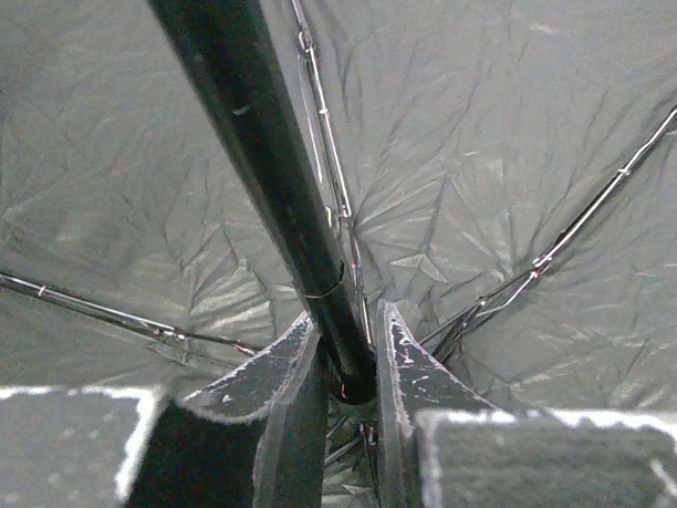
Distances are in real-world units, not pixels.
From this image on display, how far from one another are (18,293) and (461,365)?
9.73 inches

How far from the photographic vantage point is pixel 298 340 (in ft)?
0.352

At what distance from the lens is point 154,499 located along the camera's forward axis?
0.115 ft

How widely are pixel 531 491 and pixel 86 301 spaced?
292 millimetres

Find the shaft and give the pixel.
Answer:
(253, 132)

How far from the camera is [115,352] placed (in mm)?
273

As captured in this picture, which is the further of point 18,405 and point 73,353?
point 73,353

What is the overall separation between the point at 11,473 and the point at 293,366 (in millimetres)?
61

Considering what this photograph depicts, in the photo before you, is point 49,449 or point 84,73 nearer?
point 49,449

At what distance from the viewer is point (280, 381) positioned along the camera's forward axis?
0.280ft

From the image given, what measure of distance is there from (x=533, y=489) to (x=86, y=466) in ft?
0.095

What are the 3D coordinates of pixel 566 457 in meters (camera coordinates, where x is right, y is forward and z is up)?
(0.015, 0.030, -0.014)

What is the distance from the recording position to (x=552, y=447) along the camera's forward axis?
0.101ft

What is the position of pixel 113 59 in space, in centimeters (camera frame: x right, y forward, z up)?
(-15.4, 34.0, 13.4)

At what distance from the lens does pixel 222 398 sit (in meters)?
0.076

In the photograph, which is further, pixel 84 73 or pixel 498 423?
pixel 84 73

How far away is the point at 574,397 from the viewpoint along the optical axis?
0.214m

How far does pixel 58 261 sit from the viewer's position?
289mm
